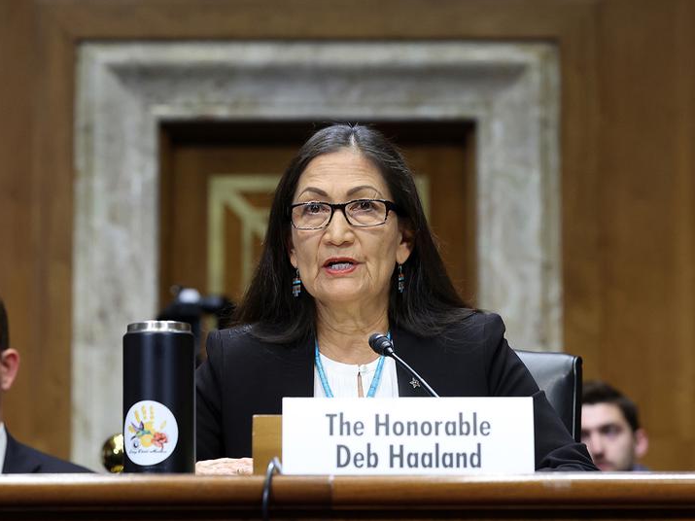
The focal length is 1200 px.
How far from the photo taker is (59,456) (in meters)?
4.36

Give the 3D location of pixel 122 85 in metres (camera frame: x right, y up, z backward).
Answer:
(-0.85, 0.67, -4.55)

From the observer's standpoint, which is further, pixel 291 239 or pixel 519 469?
pixel 291 239

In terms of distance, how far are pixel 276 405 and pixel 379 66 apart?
7.85 feet

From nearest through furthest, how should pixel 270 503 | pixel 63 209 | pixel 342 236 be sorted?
pixel 270 503
pixel 342 236
pixel 63 209

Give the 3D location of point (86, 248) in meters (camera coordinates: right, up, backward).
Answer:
(-0.97, 0.05, -4.46)

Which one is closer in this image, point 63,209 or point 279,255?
point 279,255

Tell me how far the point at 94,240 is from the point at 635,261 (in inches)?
79.5

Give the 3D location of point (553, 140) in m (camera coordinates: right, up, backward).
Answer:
(0.78, 0.45, -4.57)

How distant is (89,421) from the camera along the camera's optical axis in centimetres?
439

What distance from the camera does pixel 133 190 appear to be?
4537 mm

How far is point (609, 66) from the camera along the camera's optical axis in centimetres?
458

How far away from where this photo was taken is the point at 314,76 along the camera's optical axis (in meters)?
4.57

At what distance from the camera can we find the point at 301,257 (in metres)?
2.45

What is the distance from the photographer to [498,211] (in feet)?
15.0

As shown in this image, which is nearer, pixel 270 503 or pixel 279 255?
pixel 270 503

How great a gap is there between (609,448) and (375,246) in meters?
1.54

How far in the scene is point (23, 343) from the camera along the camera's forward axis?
14.5 feet

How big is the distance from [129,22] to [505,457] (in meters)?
3.33

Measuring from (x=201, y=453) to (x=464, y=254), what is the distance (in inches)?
105

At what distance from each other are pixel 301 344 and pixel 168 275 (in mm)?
2365

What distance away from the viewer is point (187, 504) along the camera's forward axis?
54.4 inches

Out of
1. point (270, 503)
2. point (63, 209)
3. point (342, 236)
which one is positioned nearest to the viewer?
point (270, 503)
